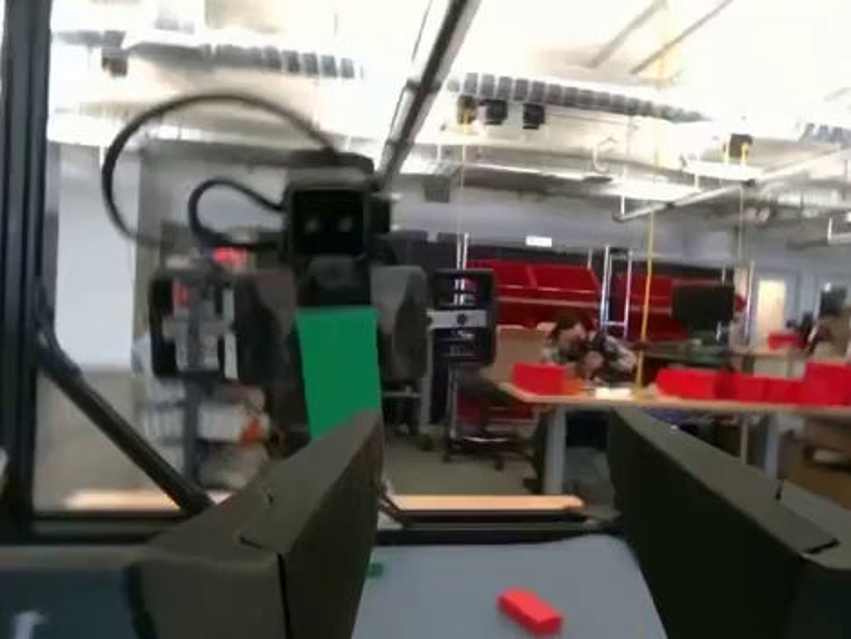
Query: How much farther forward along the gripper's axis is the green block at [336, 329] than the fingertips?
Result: Roughly 0.129 m.
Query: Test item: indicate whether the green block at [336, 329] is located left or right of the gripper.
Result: Left.
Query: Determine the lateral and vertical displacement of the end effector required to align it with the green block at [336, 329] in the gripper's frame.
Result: 0.053 m to the left / 0.029 m down.
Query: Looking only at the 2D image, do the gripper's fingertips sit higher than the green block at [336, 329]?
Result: No.
